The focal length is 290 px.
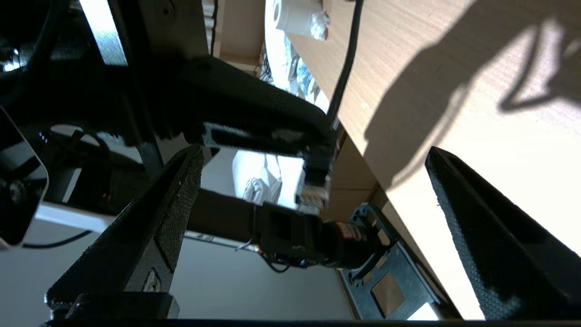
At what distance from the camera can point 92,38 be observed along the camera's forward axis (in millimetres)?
129

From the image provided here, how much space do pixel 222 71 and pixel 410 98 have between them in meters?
0.28

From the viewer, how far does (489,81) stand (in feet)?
0.86

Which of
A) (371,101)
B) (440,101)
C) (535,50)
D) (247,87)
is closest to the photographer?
(247,87)

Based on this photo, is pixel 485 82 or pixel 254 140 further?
pixel 485 82

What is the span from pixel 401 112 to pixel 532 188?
6.83 inches

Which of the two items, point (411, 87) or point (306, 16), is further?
point (306, 16)

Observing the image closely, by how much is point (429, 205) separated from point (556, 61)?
16.8cm

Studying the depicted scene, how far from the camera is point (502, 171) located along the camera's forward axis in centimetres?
25.0

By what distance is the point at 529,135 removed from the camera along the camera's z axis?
0.23 meters

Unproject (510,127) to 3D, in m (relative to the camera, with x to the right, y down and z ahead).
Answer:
(0.183, -0.032, 0.244)

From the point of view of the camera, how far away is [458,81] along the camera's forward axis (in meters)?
0.29

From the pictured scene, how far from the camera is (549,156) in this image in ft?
0.71

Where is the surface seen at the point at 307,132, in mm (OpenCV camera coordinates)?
(7, -15, 133)

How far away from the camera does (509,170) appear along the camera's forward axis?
0.24 m

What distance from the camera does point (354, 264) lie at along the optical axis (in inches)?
19.60

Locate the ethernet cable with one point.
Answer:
(348,64)
